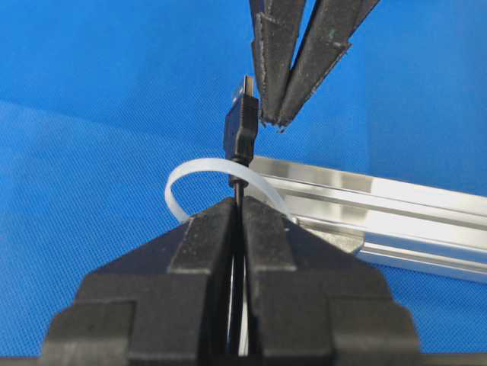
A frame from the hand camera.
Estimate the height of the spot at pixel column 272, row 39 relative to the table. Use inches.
4.2
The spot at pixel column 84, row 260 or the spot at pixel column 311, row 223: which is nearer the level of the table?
spot at pixel column 84, row 260
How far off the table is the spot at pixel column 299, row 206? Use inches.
1.1
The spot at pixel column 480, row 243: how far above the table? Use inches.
1.2
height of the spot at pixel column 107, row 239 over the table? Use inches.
0.0
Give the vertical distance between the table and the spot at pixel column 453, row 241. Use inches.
1.1
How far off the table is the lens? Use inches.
7.9
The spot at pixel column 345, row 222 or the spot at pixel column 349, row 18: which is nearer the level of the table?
spot at pixel column 345, row 222
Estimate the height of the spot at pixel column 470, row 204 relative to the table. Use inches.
1.2
